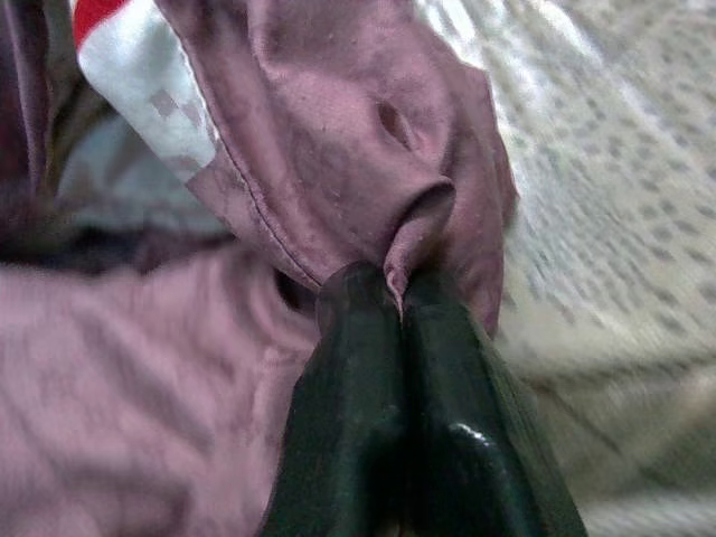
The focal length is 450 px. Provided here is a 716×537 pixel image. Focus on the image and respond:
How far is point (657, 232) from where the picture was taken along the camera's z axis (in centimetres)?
20.6

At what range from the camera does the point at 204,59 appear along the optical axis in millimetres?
125

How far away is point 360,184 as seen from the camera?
9.6cm

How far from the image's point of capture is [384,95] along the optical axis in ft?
0.354

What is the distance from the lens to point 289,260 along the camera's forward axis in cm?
11.2

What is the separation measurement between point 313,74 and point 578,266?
14.7 centimetres

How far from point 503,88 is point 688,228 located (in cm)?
15.5

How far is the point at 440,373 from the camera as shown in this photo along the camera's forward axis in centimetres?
6.2

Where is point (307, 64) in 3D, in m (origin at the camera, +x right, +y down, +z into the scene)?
(-0.013, -0.050, 0.111)

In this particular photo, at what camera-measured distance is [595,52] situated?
12.94 inches

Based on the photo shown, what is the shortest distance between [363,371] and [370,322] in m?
0.010

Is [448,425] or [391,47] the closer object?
[448,425]

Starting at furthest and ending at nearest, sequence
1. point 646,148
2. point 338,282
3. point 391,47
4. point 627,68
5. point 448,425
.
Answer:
1. point 627,68
2. point 646,148
3. point 391,47
4. point 338,282
5. point 448,425

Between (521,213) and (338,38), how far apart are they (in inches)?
5.73

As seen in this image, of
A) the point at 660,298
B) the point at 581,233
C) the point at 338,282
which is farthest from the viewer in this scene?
the point at 581,233

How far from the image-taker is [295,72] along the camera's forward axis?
0.361 feet

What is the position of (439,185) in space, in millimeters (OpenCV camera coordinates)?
(16, -16, 93)

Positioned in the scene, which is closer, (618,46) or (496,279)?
(496,279)

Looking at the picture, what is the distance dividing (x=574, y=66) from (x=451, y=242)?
0.290 m

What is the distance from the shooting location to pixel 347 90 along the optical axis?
0.352 feet

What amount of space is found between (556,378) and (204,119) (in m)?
0.146

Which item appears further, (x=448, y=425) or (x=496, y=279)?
(x=496, y=279)

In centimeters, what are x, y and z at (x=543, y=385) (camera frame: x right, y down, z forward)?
(6.7, 4.3, 16.4)
